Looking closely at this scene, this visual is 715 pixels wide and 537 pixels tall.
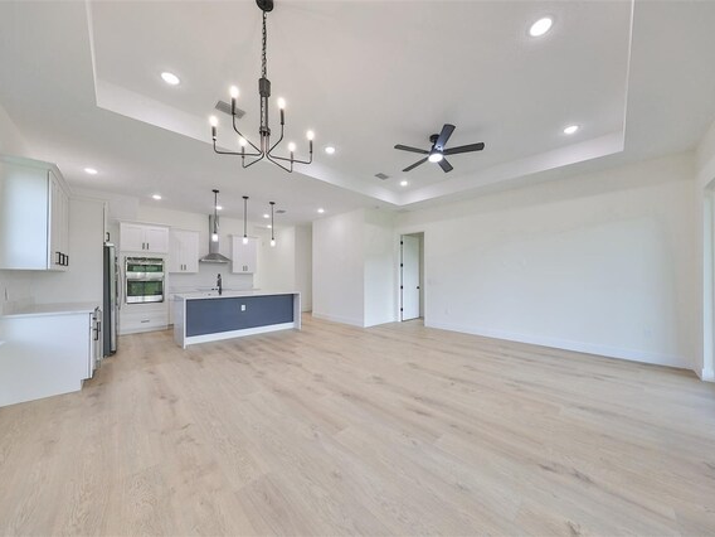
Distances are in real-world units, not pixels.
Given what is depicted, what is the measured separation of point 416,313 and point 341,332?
263 centimetres

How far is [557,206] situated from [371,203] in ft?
11.4

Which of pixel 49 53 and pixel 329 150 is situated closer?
pixel 49 53

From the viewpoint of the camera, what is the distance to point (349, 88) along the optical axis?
9.10 ft

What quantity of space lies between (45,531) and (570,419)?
353 cm

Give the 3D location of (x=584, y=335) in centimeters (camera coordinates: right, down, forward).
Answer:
(362, 107, 433)

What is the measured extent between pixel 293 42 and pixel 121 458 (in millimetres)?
3308

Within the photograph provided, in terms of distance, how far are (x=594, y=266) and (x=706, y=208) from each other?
134cm

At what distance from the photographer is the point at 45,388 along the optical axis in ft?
9.48

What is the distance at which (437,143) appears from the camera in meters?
3.35

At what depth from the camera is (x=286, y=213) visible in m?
7.22

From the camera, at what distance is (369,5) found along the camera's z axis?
6.28 ft

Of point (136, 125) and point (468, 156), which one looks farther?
point (468, 156)

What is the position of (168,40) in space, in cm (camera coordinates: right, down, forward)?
(-150, -180, 222)

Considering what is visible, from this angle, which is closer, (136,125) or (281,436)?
(281,436)

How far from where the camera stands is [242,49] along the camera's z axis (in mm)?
2290

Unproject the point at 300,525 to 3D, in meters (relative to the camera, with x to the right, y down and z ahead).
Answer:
(-0.29, 1.29, 1.40)

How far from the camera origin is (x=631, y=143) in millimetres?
3328

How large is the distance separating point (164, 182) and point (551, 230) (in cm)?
674

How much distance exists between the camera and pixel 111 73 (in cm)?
259

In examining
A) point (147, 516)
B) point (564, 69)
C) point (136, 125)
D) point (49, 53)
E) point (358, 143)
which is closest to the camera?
point (147, 516)

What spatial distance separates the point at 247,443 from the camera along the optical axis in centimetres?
209

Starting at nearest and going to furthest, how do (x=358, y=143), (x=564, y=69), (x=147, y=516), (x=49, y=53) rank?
(x=147, y=516)
(x=49, y=53)
(x=564, y=69)
(x=358, y=143)
